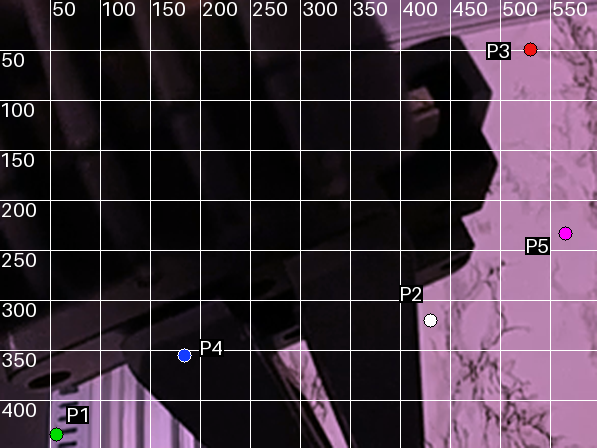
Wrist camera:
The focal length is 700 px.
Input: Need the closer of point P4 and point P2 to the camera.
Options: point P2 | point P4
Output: point P4
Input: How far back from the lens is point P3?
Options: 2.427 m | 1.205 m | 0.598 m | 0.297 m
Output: 0.598 m
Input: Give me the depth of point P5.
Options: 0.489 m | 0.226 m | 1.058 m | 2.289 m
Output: 0.489 m
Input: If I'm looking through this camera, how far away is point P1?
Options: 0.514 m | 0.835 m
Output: 0.514 m
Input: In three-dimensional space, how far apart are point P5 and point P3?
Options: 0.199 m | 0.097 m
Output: 0.199 m
